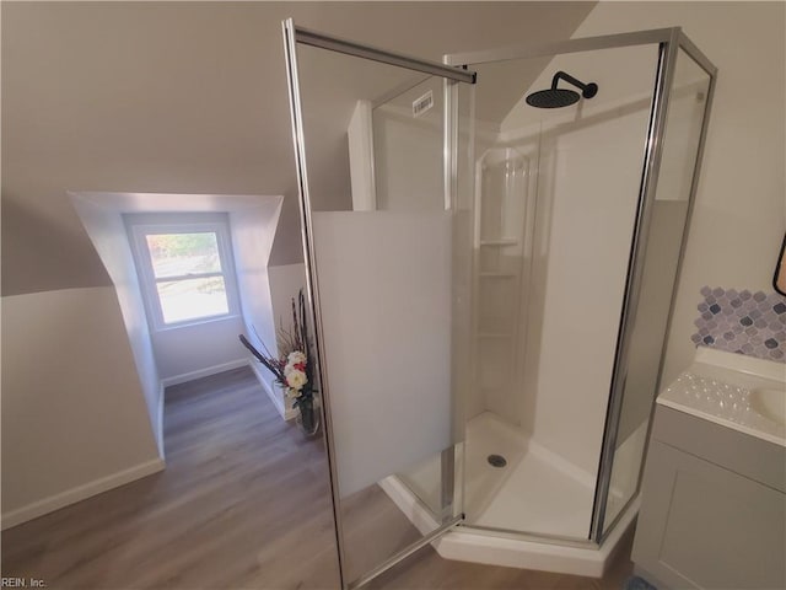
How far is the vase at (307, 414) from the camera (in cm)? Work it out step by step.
Opposite edges: (307, 397), (312, 436)
Real size ≈ 28.6 cm
Apparent size = √((312 - 307)² + (436 - 397)²) = 39 px
Focal length ≈ 310 px
Depth = focal length · real size / apparent size = 310 · 28.6 / 39 = 227.3 cm
